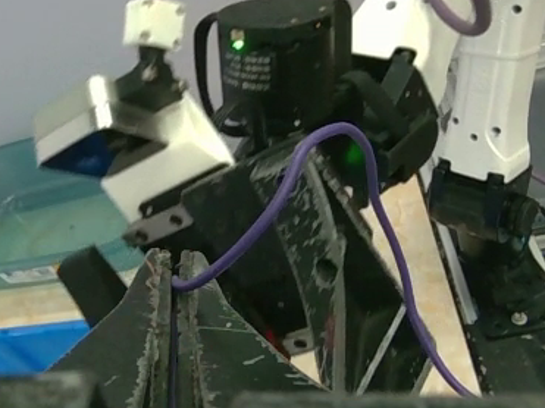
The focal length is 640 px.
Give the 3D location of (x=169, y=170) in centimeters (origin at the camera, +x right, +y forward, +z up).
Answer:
(-4.2, 25.1, 1.3)

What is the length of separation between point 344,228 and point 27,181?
0.84m

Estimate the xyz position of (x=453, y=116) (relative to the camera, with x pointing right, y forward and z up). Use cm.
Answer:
(15.3, 57.7, 7.6)

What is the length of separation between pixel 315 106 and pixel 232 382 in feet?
0.78

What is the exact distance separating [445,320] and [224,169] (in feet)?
1.63

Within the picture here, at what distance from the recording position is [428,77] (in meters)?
0.38

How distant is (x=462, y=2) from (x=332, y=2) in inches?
5.39

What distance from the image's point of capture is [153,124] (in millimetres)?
241

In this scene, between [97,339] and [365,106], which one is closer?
[97,339]

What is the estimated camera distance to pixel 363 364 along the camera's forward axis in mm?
236

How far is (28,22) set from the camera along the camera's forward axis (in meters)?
0.79

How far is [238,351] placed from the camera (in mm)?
89

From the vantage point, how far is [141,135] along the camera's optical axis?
23.7 centimetres

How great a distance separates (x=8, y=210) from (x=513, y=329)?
73.7 cm

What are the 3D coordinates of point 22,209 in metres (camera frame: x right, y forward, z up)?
(-0.400, 0.970, -0.009)

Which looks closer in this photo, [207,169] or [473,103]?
[207,169]

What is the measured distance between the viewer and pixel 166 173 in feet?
0.82

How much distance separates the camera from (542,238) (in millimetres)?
708

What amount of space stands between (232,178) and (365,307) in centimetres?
7.1

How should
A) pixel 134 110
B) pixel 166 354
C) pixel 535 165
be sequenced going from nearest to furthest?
pixel 166 354 → pixel 134 110 → pixel 535 165

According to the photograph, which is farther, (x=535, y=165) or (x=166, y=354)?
(x=535, y=165)

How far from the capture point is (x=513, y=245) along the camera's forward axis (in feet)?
2.15

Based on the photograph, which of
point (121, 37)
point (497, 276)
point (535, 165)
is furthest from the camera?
point (121, 37)
